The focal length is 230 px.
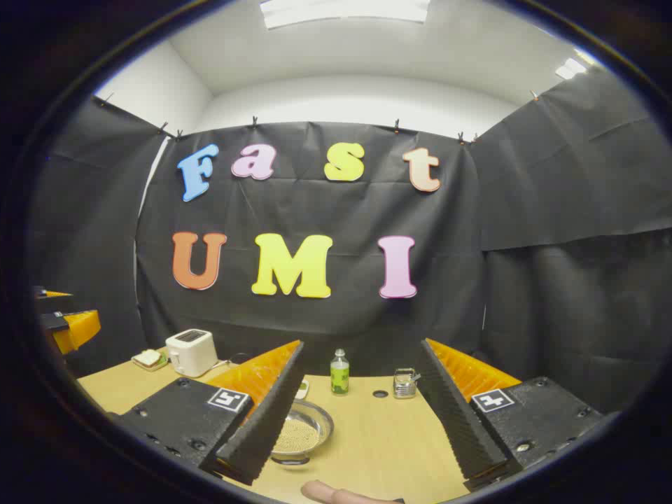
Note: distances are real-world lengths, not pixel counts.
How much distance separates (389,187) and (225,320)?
1.053 m

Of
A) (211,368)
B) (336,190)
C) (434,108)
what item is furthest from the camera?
(434,108)

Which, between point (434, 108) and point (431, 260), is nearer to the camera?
point (431, 260)

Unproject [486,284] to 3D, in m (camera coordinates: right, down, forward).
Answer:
(0.690, 0.170, 0.869)

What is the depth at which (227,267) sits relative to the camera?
0.968 meters

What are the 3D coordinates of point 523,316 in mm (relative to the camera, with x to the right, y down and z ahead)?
(688, 270, 588)

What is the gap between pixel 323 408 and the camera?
1.813 ft

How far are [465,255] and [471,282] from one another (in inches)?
5.70

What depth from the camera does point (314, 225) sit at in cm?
102.8

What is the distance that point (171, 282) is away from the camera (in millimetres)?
870

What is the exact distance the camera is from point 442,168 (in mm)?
1029

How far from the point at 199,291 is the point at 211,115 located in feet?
4.897

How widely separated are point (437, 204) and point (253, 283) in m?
0.953

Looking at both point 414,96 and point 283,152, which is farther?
point 414,96

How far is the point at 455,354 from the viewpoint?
0.110m

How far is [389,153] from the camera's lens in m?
1.081

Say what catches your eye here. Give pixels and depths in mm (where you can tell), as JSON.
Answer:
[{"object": "green bottle", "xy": [339, 373], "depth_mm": 626}, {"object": "glass jar", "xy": [404, 384]}]

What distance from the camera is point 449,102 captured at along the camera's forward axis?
1545 millimetres
